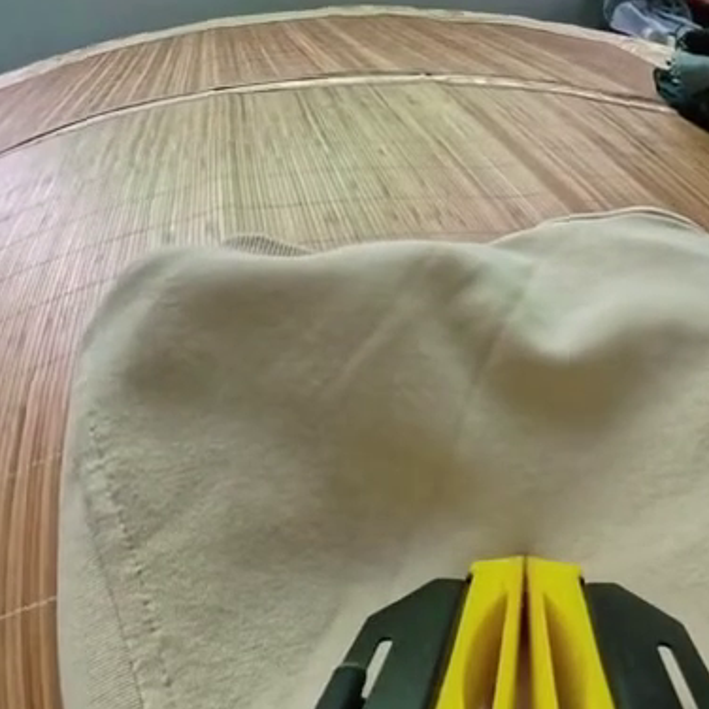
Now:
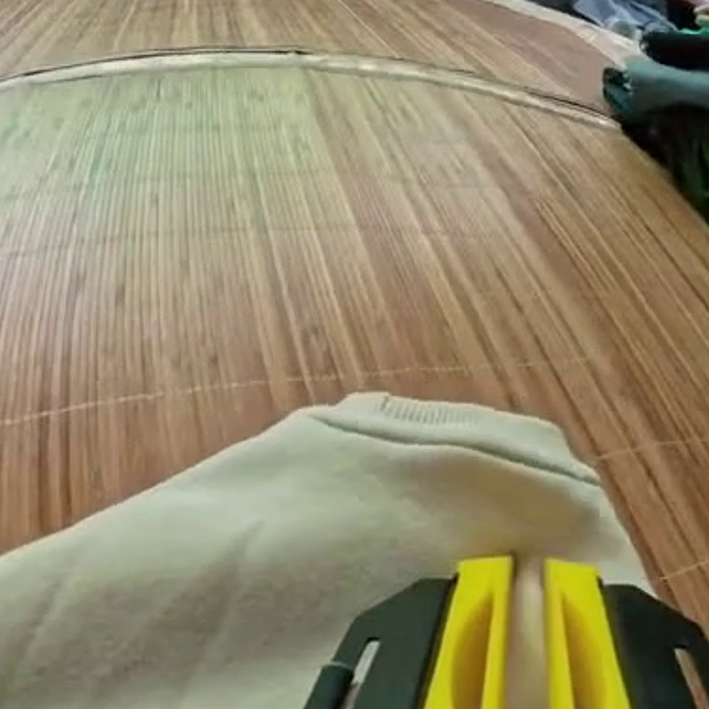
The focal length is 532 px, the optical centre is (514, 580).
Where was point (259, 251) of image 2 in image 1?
[465, 176]
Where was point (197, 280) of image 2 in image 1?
[432, 186]
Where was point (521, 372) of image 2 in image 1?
hidden
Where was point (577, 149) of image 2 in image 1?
[649, 127]
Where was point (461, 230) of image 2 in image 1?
[588, 171]
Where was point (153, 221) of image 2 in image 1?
[384, 160]
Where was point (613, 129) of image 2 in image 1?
[671, 113]
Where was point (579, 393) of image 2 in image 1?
hidden
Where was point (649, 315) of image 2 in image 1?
out of view
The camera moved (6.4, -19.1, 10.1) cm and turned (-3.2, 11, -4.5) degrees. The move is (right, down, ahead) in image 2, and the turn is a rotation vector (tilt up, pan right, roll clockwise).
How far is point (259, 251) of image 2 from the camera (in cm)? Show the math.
In image 1: (465, 176)
Lens distortion: too large to triangulate
Estimated depth ≈ 25.8 cm
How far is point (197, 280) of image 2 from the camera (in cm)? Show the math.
In image 1: (432, 186)
Lens distortion: too large to triangulate
Estimated depth ≈ 23.3 cm
